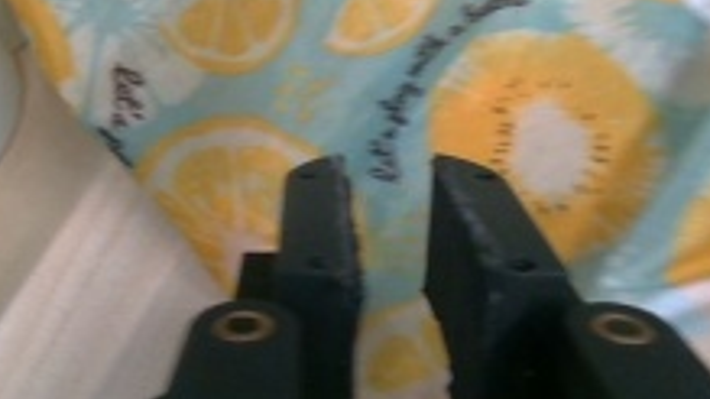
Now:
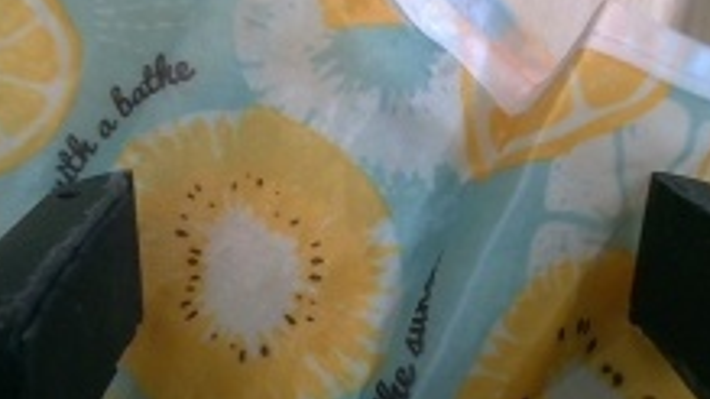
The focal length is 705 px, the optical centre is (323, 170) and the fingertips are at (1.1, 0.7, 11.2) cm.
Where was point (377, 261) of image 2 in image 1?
[650, 158]
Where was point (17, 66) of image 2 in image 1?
out of view
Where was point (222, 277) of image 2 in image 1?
[528, 146]
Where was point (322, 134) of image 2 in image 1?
[616, 63]
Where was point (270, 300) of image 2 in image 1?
[567, 170]
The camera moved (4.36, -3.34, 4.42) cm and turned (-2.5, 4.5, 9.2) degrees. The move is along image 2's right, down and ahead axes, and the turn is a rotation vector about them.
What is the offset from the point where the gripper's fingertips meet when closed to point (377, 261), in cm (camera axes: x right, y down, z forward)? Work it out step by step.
Match in image 1: (650, 158)
Lens distortion: small
With the camera's turn undone = (650, 158) rotated by (2.5, -4.5, -9.2) degrees = (578, 82)
Parallax in x = 578 − 377 = 201 px
Pixels from centre = 578 − 323 = 255 px
Depth = (focal length × move right − pixels from centre × move ahead) ÷ parallax = (705 × 4.36 − 255 × 4.42) ÷ 201 = (3073.8 − 1127.1) ÷ 201 = 1946.7 ÷ 201 = 9.7 cm
Right of the camera = (x − centre x) × depth ÷ focal length = (377 − 323) × 9.7 ÷ 705 = 0.7 cm
Down from the camera = (y − centre y) × depth ÷ focal length = (261 − 170) × 9.7 ÷ 705 = 1.3 cm
Offset = (right, down, depth) − fingertips = (0.7, 1.3, 9.7) − (1.1, 0.7, 11.2) = (-0.4, 0.6, -1.5) cm
If I closed now, would that point be between the fingertips? yes
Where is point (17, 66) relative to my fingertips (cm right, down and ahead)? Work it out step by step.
Match in image 1: out of view, so can't triangulate
Estimated depth ≈ 12.3 cm
Right of the camera = (x − centre x) × depth ÷ focal length = (17 − 323) × 12.3 ÷ 705 = -5.3 cm
Down from the camera = (y − centre y) × depth ÷ focal length = (66 − 170) × 12.3 ÷ 705 = -1.8 cm
Offset = (right, down, depth) − fingertips = (-5.3, -1.8, 12.3) − (1.1, 0.7, 11.2) = (-6.4, -2.5, 1.1) cm
If I closed now, would that point be between the fingertips? no
